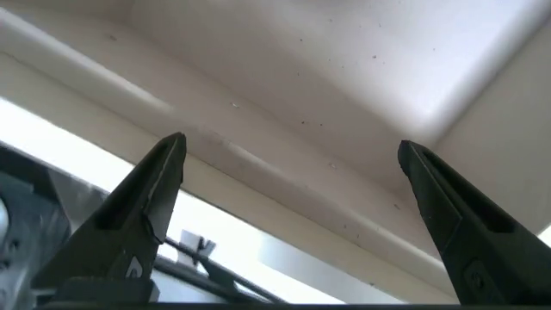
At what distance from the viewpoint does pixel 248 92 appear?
0.905 feet

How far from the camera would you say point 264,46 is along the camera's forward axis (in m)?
0.263

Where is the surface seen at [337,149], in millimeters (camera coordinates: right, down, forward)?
(68, -5, 302)

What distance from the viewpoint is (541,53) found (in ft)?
0.839

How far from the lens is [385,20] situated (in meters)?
0.262

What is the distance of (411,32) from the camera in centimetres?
26.9

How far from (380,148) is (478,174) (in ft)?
0.301

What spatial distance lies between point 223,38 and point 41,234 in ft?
0.819

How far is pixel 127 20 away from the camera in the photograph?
24.1 cm

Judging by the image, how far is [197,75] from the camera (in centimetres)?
25.4

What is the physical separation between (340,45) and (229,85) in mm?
113

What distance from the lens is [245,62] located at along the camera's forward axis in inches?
10.48

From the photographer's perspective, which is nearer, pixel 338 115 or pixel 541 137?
pixel 541 137

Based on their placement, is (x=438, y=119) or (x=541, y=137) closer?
(x=541, y=137)

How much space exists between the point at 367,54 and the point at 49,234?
1.142 ft

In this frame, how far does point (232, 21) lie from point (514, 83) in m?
0.270

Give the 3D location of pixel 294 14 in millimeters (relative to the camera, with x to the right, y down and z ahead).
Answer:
(20, -127, 255)

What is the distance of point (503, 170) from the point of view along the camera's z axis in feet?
0.755

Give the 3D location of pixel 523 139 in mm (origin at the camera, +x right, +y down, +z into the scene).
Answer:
(205, -13, 229)

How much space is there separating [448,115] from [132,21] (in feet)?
1.070
